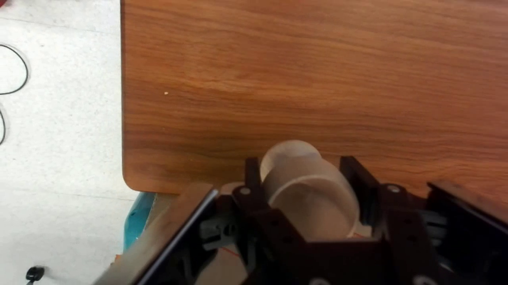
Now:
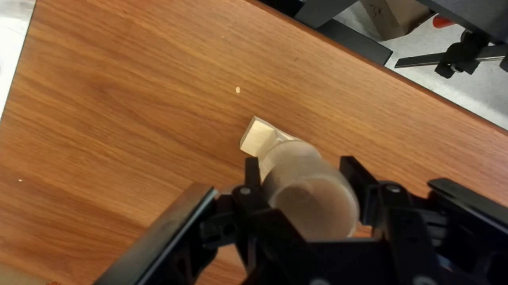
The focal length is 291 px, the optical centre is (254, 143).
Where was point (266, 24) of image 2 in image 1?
out of view
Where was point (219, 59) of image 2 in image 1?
out of view
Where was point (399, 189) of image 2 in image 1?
on the gripper
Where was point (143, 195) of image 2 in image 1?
[310, 72]
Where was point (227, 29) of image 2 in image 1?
out of view
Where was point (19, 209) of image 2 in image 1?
[177, 132]
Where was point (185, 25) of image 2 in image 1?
out of view
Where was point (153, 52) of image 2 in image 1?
out of view
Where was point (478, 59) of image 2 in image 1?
out of view
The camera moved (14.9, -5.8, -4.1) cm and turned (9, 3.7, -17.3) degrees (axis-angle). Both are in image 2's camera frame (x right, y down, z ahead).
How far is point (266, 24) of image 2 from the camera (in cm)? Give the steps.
Match in image 1: out of view, so can't triangulate
Depth ≈ 26.3 cm
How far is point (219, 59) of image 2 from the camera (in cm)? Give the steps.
Match in image 1: out of view, so can't triangulate
Depth ≈ 26.8 cm
